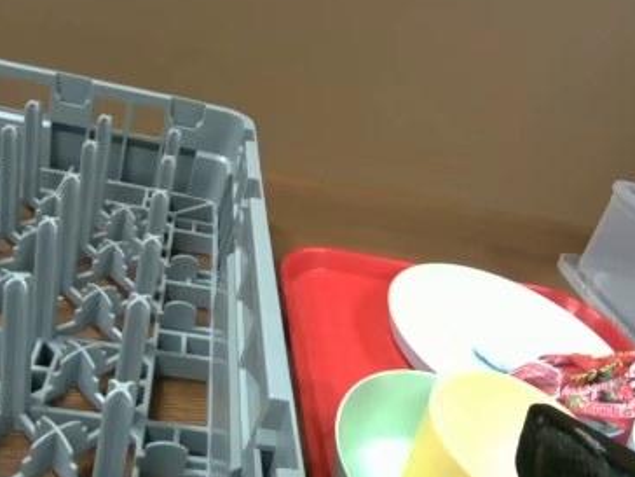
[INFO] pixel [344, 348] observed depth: 0.40 m
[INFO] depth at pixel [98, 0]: 0.52 m
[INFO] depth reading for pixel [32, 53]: 0.53 m
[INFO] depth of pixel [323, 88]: 0.61 m
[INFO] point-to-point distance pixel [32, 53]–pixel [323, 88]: 0.30 m
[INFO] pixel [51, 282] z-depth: 0.28 m
